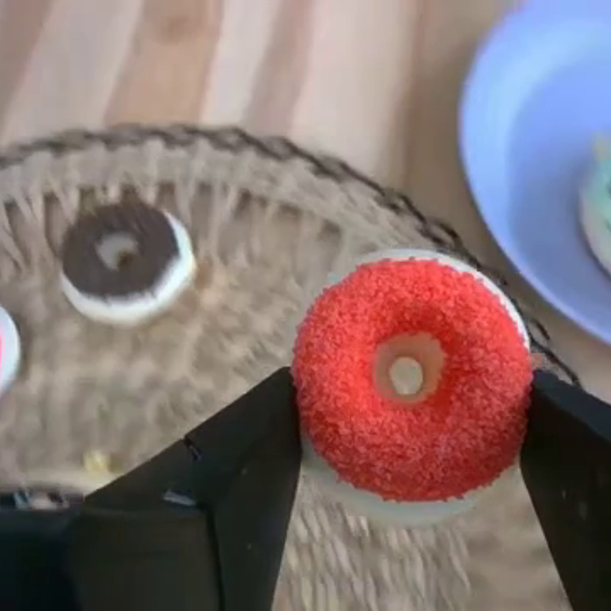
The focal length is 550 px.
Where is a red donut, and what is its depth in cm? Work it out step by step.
Position in the image: (420, 447)
Edges: (412, 260), (412, 501)
Apparent span = 501 - 260 = 241 px
Actual span ≈ 4.1 cm
Distance from the camera = focal length * actual span / apparent span = 550 * 4.1 / 241 = 9.4 cm
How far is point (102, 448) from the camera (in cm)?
20.1
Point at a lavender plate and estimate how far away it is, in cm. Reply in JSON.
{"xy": [589, 65], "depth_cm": 26.3}
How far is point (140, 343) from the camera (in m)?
0.214
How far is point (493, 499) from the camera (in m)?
0.204
